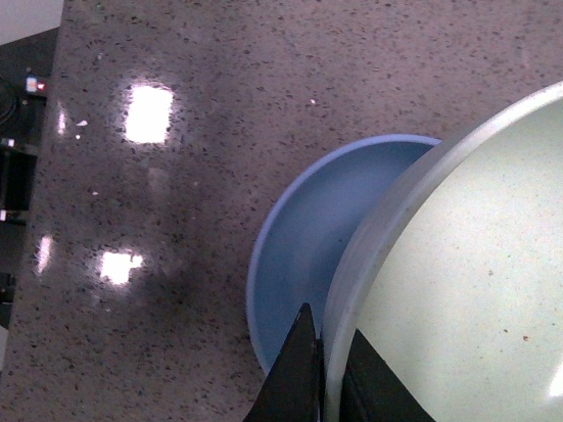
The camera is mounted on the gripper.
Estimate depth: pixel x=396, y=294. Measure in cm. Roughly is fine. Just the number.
13
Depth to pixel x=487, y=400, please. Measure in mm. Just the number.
140
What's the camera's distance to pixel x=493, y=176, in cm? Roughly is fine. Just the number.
13
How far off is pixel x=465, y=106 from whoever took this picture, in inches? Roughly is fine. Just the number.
9
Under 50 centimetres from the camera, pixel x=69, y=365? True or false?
true
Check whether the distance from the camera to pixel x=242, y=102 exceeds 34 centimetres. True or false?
false
